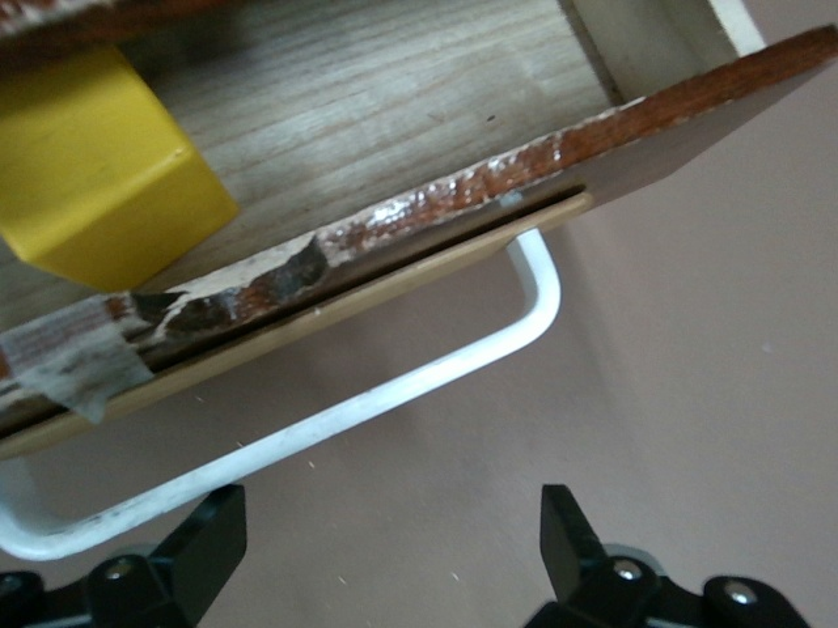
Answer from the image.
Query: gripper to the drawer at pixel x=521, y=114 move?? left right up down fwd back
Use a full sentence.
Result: In the end effector's own frame, reaching the drawer takes a move of 4.9 cm to the right, 13.9 cm up and 4.7 cm forward.
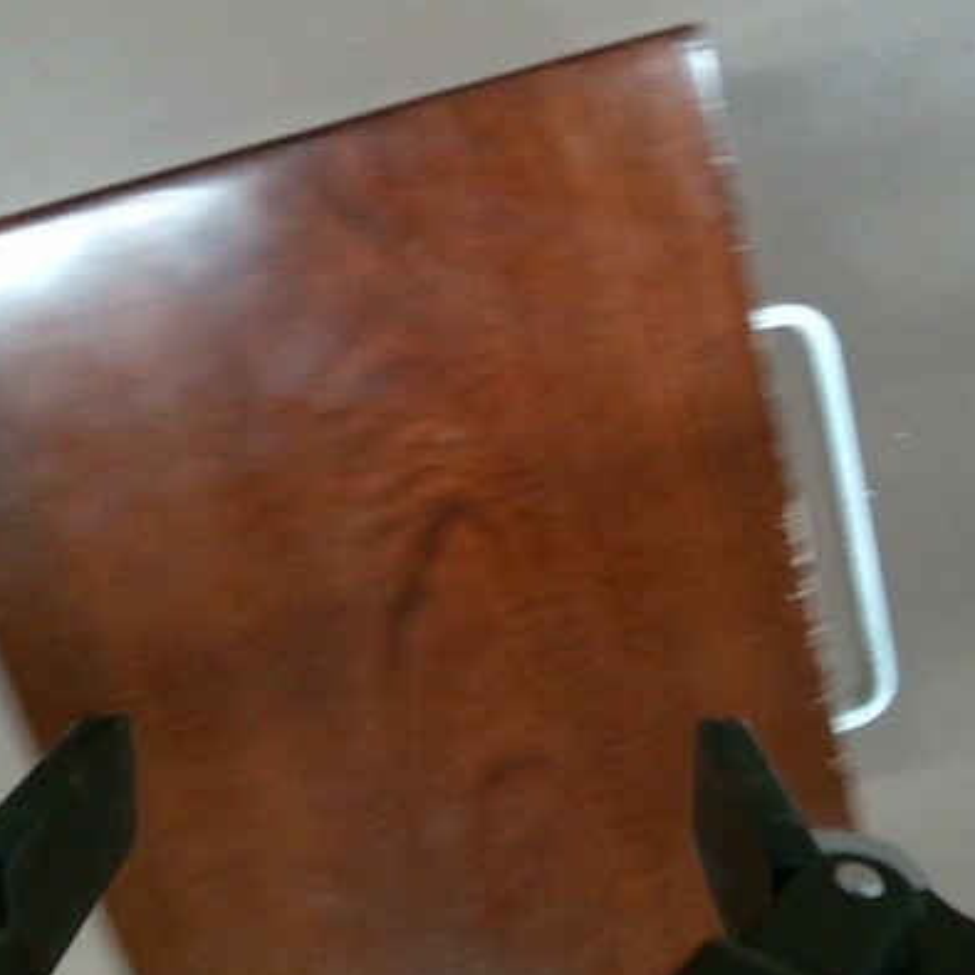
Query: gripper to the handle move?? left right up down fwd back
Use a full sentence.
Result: In the end effector's own frame, reaching the handle takes a move of 17.9 cm to the right, 7.4 cm up and 32.7 cm forward.
